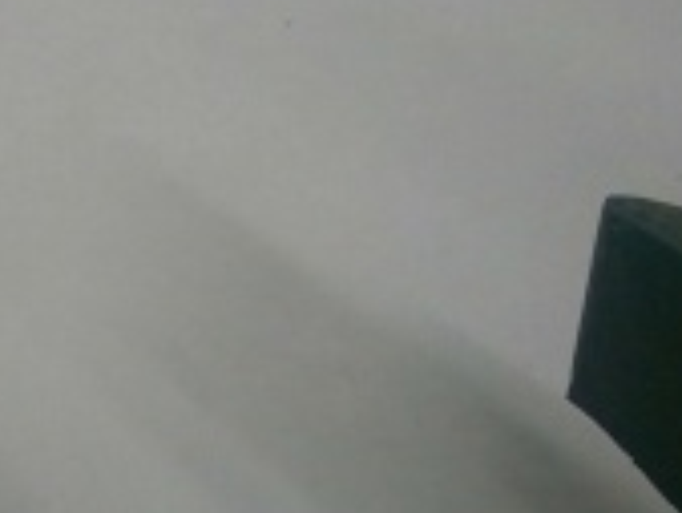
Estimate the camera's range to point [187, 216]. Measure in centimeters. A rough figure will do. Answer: Around 15 centimeters.
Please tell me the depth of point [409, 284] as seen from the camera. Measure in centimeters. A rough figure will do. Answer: About 14 centimeters.
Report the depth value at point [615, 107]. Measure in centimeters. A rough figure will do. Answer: Its depth is about 15 centimeters.
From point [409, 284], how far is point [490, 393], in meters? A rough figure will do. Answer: The distance is about 0.02 meters.
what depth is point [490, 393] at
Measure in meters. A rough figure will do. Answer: About 0.13 meters.
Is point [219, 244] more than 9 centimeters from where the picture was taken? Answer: Yep
